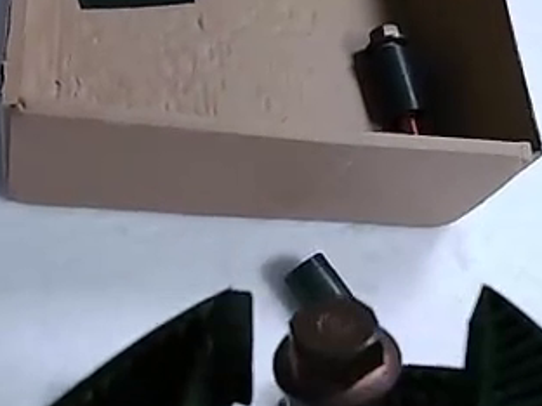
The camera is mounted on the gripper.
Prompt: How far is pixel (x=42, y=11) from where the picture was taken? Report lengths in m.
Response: 0.341 m

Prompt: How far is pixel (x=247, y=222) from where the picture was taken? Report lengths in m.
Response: 0.323 m

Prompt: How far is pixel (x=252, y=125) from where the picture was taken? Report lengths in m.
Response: 0.262 m

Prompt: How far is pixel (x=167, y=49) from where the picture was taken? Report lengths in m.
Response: 0.352 m

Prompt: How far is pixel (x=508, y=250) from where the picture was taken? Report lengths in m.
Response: 0.357 m

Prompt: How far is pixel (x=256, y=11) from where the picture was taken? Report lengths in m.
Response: 0.379 m

